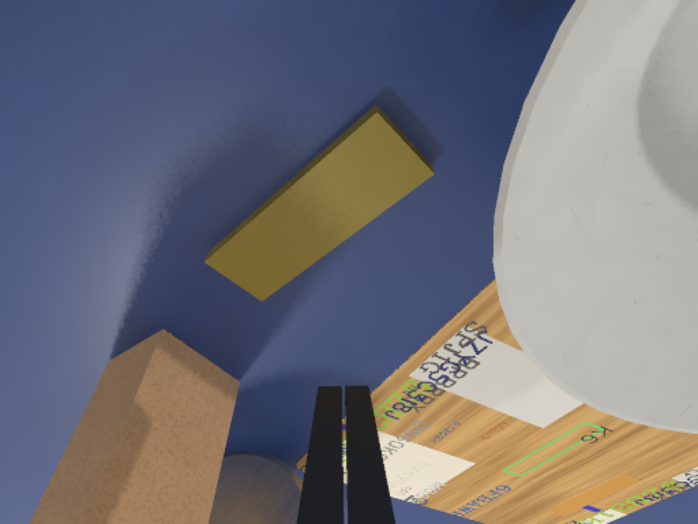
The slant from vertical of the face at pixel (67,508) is 0 degrees.
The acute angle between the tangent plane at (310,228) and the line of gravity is 90 degrees.
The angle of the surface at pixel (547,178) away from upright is 42 degrees.
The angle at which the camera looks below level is 49 degrees.
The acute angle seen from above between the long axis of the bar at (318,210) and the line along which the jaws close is 43 degrees.
